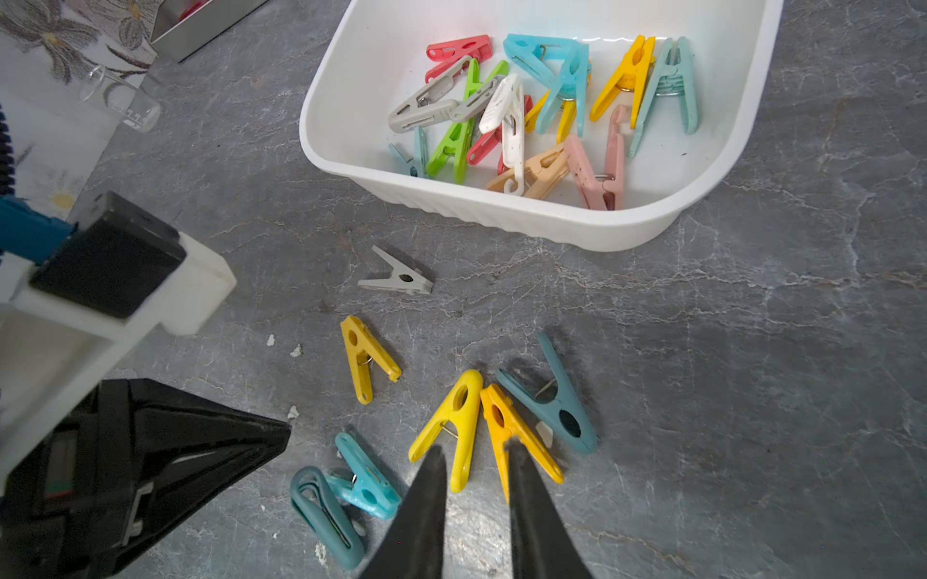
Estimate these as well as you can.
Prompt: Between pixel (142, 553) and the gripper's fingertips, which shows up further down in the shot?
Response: pixel (142, 553)

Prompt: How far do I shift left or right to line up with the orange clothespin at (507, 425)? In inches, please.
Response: 0.7 in to the right

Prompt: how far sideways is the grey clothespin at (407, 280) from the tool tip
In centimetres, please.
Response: 4.5 cm to the left

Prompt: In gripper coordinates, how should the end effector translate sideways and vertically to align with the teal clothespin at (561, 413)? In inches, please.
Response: 1.8 in to the right and 1.6 in down

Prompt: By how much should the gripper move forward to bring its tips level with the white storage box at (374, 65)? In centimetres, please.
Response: roughly 22.5 cm

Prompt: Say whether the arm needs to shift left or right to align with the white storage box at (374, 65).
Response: left

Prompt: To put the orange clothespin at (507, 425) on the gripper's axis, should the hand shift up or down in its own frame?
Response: down

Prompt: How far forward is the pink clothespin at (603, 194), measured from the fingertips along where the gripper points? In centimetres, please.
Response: roughly 12.0 cm

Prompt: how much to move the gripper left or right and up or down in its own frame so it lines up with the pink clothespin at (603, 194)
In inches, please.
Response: 2.8 in to the right and 1.9 in up

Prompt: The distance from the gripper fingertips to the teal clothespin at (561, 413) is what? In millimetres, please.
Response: roughly 84 mm

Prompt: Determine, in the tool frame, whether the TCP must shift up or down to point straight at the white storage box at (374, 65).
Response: up

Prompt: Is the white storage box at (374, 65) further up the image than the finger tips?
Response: yes

